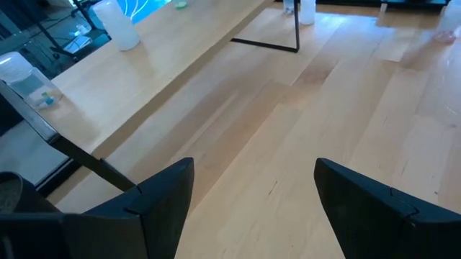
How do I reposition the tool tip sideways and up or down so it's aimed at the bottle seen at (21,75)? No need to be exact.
Left: 24 centimetres, up: 3 centimetres
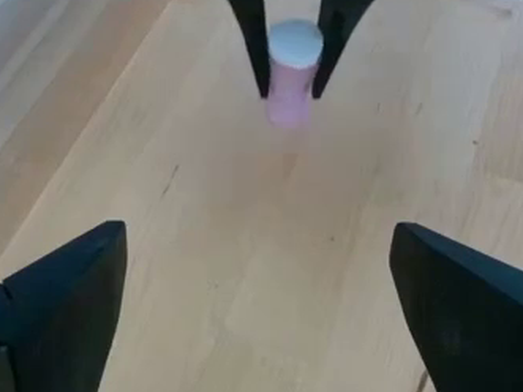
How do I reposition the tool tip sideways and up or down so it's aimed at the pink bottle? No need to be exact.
Right: 3 centimetres, up: 3 centimetres
